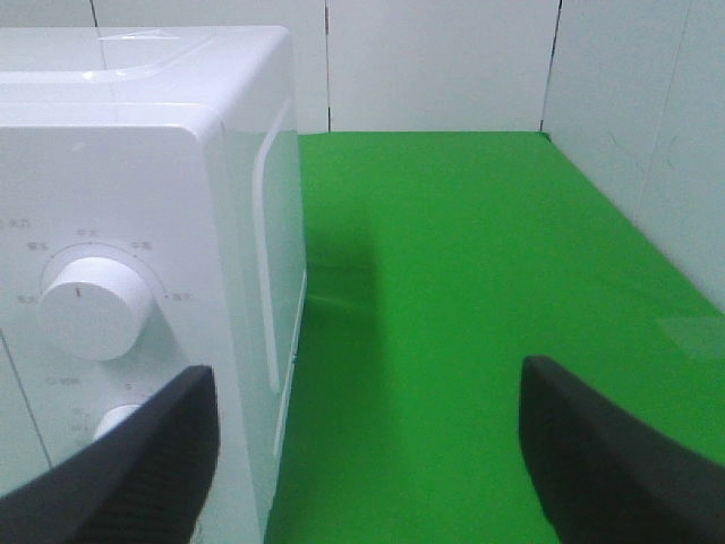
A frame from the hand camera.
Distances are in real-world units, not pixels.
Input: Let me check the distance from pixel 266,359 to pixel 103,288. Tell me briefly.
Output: roughly 0.122 metres
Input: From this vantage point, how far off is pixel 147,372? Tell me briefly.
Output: That's 0.241 metres.
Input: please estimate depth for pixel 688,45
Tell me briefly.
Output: Depth: 0.518 metres.
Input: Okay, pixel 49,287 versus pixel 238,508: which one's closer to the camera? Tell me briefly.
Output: The closer one is pixel 49,287.
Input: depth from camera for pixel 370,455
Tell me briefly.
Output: I'd estimate 0.369 metres.
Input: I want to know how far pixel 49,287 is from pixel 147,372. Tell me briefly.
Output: Close to 0.057 metres.
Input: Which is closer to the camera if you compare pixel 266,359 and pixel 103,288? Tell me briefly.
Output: Should be pixel 103,288.
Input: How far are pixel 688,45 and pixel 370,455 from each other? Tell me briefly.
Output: roughly 0.455 metres
